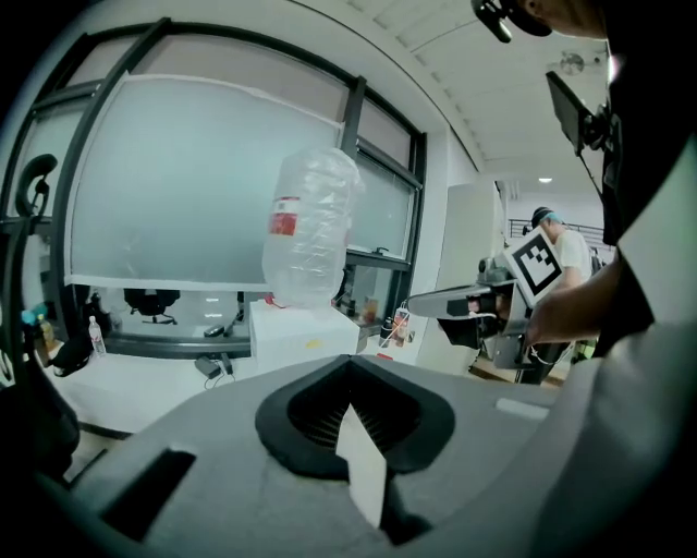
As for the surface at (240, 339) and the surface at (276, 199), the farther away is the surface at (240, 339).
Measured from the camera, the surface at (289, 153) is 84.0 centimetres away.
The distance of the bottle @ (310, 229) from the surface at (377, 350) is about 111.8 centimetres.
